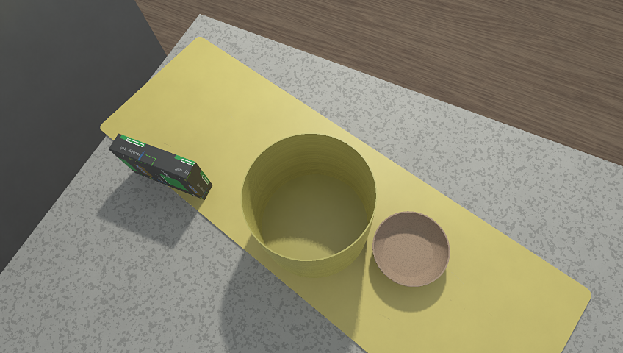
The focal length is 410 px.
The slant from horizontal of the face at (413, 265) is 0 degrees.
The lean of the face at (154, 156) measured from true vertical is 90 degrees.
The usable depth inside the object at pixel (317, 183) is 10.8 cm.
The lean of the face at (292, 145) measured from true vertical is 0 degrees.
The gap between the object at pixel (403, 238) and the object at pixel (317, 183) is 0.7 cm.
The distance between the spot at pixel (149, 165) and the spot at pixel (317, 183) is 21.1 cm.
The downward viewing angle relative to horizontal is 66 degrees.
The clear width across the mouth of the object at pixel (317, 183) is 14.0 cm.
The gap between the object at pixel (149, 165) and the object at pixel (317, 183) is 7.8 cm.
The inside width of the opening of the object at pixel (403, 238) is 8.6 cm.
